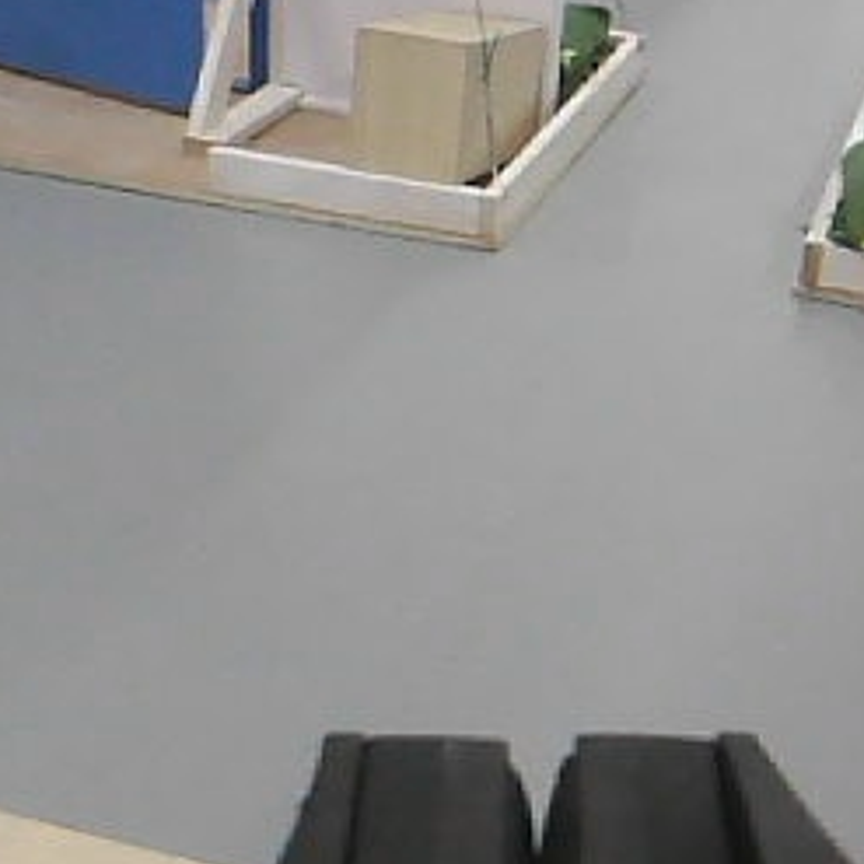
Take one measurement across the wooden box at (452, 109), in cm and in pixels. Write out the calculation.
Physical size: about 28.9 cm
Endpoints: (452, 15), (452, 180)
Size in pixels = 180 - 15 = 165 px
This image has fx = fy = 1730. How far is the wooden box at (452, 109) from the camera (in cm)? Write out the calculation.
Distance from the camera = focal length * physical size / size in pixels = 1730 * 28.9 / 165 = 303.0 cm
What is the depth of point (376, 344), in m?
2.55
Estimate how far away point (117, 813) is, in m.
1.60
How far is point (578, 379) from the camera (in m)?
2.49
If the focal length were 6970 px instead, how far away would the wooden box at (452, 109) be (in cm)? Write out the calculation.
Distance from the camera = focal length * physical size / size in pixels = 6970 * 28.9 / 165 = 1220.8 cm
